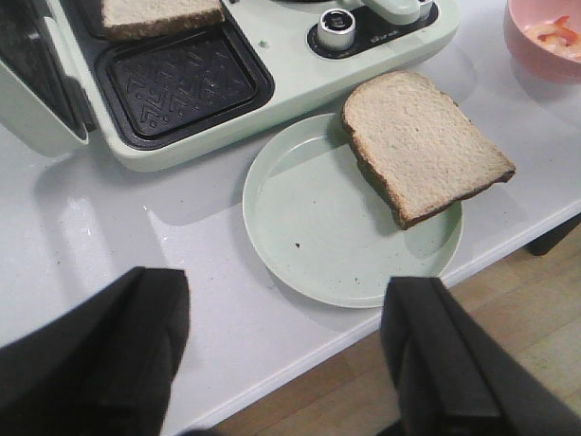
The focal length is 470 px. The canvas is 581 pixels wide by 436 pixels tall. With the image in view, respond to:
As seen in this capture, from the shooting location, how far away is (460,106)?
0.475 metres

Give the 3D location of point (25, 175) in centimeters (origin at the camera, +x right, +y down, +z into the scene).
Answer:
(-24.0, -3.8, 42.5)

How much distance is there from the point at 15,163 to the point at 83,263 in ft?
0.412

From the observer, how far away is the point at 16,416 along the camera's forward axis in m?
0.064

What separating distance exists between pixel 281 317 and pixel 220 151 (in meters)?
0.168

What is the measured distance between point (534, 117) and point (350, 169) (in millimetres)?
198

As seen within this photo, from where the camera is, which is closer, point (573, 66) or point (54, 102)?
point (54, 102)

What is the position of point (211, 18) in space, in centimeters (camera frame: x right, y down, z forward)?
(-7.2, -18.3, 42.4)

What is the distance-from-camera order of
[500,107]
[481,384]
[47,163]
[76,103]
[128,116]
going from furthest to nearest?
[500,107], [47,163], [128,116], [76,103], [481,384]

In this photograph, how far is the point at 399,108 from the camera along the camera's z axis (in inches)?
17.00

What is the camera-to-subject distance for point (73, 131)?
31.1 centimetres

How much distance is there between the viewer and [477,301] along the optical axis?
115.8 cm

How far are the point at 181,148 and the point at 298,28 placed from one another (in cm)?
16.3

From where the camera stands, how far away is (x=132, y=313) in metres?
0.098

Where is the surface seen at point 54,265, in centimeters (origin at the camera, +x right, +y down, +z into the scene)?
(-19.4, 3.9, 39.0)

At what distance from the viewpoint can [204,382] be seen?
356 millimetres

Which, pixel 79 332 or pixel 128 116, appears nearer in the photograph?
pixel 79 332

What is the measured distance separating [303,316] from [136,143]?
0.192 m

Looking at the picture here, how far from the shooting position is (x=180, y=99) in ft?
1.303

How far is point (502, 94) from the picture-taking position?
0.481 m

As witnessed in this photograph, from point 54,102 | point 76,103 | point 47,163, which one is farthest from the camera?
point 47,163

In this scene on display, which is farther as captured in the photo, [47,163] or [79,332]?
[47,163]

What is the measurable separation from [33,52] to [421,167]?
12.21 inches
